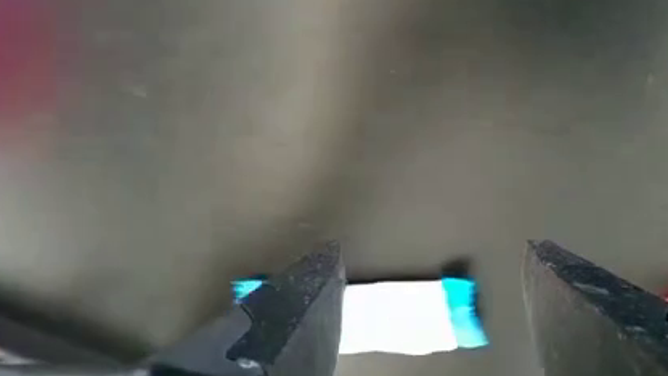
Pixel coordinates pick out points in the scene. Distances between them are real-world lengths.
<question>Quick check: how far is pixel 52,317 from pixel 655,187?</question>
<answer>Best guess: 27.3 cm.</answer>
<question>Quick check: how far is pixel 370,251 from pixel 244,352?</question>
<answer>Best guess: 14.1 cm.</answer>
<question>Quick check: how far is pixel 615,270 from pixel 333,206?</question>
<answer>Best guess: 10.5 cm.</answer>
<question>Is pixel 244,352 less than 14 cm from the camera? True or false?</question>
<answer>True</answer>
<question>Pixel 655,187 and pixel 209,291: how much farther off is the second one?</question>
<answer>Around 7.0 cm deeper.</answer>
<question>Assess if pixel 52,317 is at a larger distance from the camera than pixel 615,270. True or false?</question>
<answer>True</answer>
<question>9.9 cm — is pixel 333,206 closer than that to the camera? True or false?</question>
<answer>False</answer>
